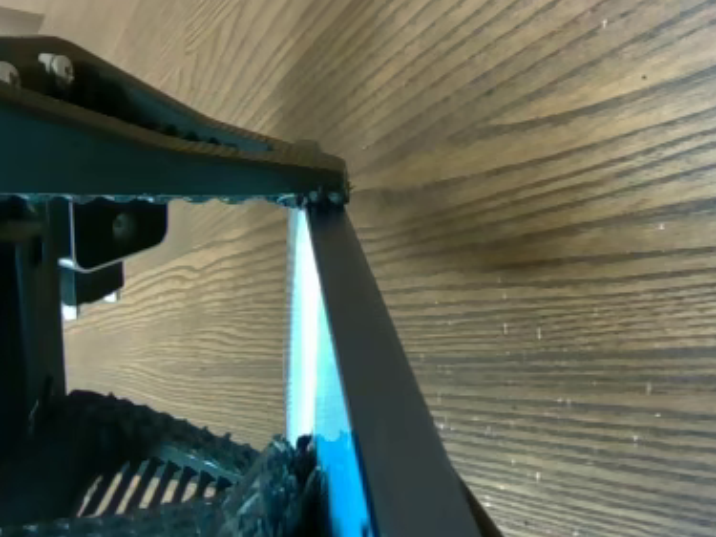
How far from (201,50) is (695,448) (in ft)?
1.12

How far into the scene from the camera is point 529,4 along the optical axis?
181 millimetres

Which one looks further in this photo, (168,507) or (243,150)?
(168,507)

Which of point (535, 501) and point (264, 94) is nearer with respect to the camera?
point (535, 501)

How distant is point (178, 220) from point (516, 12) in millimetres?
290

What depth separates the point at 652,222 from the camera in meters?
0.15

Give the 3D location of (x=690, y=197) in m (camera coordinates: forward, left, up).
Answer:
(0.146, -0.080, 0.017)

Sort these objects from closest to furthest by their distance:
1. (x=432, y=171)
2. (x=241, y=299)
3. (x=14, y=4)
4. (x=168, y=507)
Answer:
(x=168, y=507) → (x=432, y=171) → (x=241, y=299) → (x=14, y=4)

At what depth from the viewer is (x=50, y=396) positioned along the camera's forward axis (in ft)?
0.56

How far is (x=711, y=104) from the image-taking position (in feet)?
0.46

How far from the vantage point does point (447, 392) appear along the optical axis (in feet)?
0.71

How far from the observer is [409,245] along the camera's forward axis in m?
0.23

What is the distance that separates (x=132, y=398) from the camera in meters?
0.52

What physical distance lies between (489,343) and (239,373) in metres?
0.19

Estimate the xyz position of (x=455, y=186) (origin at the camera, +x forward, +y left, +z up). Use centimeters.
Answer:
(20.9, -3.3, 2.8)

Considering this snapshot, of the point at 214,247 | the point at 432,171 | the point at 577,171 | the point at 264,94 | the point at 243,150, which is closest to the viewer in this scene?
the point at 243,150

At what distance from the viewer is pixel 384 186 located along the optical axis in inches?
9.41

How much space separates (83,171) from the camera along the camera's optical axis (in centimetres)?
10.1

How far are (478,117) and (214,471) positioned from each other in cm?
13.2

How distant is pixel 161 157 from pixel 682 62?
0.403 feet

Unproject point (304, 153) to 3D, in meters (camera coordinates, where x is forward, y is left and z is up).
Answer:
(0.123, 0.011, 0.023)

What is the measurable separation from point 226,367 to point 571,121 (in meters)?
0.26

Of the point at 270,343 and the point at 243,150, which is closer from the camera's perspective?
the point at 243,150
